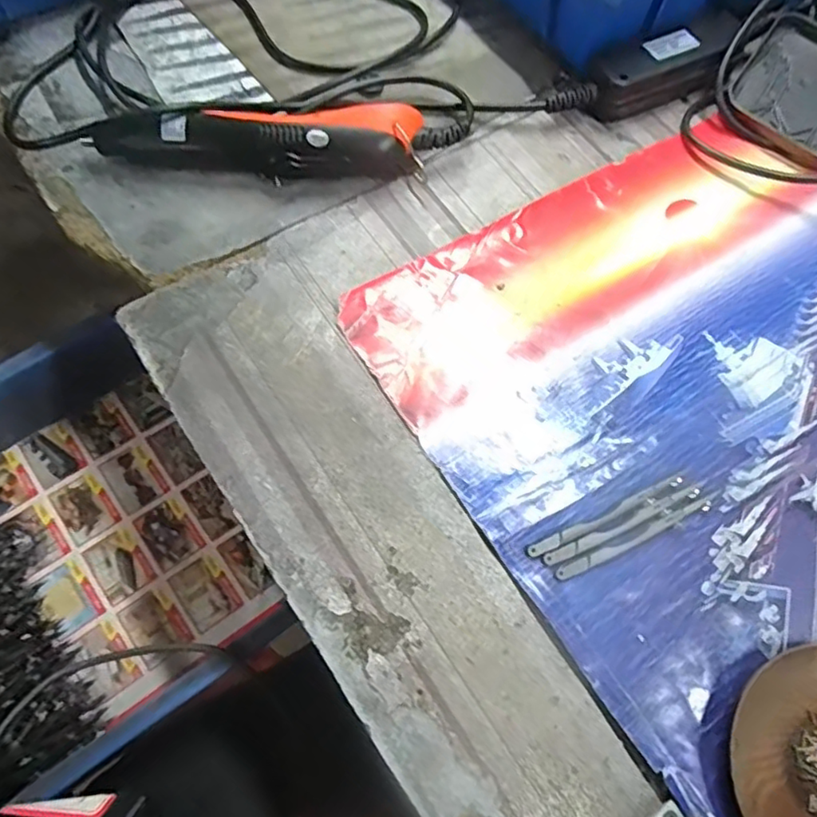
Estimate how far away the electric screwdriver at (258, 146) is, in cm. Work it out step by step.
Edges: (93, 146), (414, 140)
Actual span parallel to the image plane ≈ 20.9 cm
Span in pixels = √((414 - 93)² + (146 - 140)²) = 321 px
Focal length ≈ 610 px
Depth = focal length × actual span / span in pixels = 610 × 20.9 / 321 = 39.7 cm
